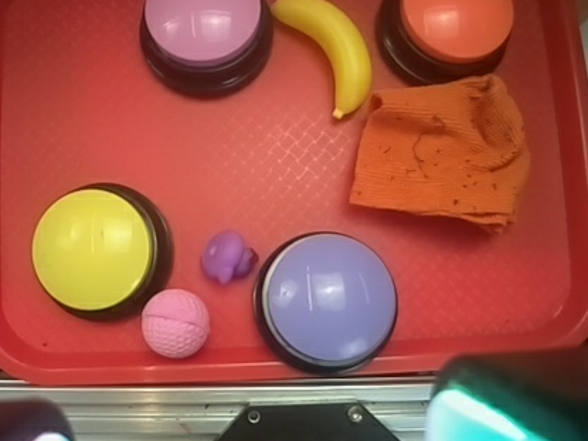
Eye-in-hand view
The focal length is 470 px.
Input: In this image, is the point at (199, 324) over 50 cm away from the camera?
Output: No
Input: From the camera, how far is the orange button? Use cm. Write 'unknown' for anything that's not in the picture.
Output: About 30.0 cm.
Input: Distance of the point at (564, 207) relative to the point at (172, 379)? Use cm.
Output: Around 28.5 cm.
